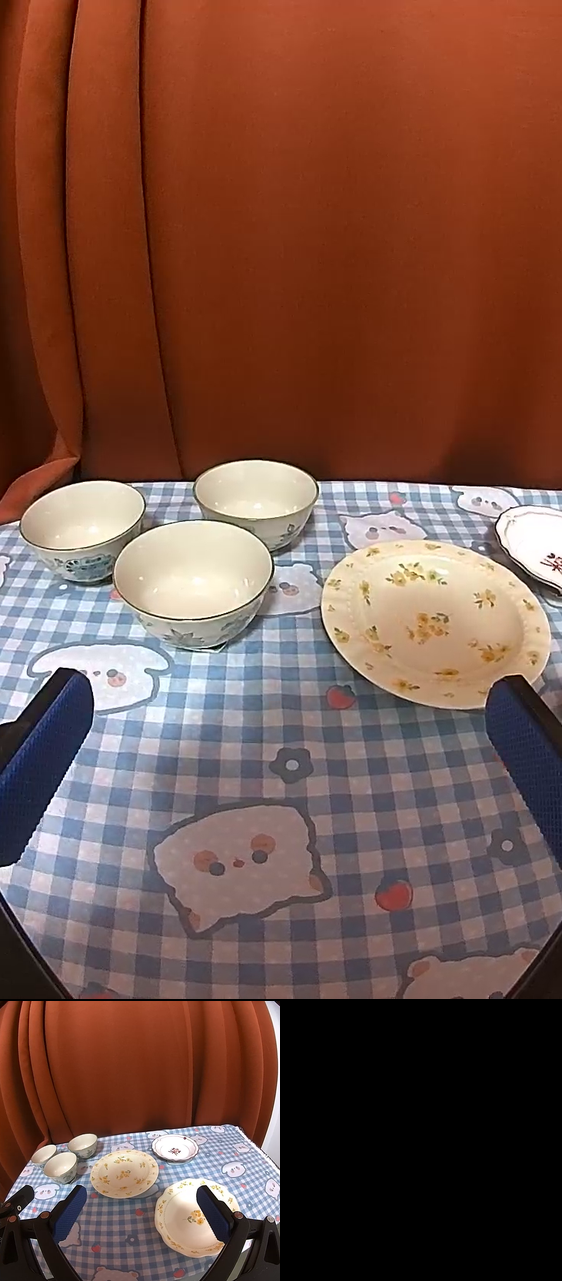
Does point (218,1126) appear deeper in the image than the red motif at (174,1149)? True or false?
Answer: true
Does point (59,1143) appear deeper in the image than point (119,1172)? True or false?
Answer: true
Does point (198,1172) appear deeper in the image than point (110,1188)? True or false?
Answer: true
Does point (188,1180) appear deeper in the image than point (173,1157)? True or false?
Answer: false
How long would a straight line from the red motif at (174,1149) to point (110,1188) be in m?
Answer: The distance is about 0.285m.
